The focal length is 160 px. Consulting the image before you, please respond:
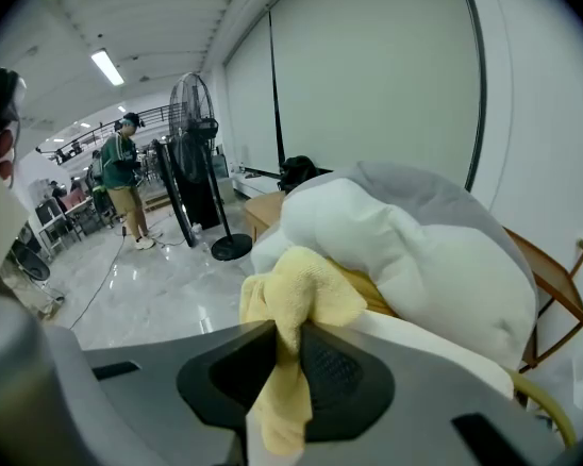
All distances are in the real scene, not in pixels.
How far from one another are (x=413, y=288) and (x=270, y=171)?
211.1cm

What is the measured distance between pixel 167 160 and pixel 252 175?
4.641ft

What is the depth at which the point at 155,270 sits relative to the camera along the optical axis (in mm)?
1221

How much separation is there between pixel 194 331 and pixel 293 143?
1.785 metres

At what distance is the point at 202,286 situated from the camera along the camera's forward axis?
108.2 cm

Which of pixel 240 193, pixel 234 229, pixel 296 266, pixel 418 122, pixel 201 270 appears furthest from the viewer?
pixel 240 193

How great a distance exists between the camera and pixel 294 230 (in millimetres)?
394

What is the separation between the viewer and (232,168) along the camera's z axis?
9.405ft

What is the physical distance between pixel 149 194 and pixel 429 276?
4.003 m

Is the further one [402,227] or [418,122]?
[418,122]

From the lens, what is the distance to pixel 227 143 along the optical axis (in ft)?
9.275

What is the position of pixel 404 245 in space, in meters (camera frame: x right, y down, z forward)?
(0.171, 0.017, 0.212)

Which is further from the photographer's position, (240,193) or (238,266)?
(240,193)

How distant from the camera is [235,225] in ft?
6.166

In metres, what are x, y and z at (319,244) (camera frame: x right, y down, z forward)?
(0.061, 0.024, 0.342)

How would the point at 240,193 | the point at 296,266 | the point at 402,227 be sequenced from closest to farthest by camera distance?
1. the point at 296,266
2. the point at 402,227
3. the point at 240,193

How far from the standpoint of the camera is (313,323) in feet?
0.298

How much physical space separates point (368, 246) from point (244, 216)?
6.415 ft

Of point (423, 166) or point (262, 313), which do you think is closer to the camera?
point (262, 313)

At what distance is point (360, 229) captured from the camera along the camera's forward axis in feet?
0.836

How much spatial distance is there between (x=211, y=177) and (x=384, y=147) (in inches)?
48.41

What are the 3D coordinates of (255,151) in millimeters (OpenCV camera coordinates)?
(-518, -1187, 2179)

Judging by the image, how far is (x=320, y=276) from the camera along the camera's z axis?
0.316 feet
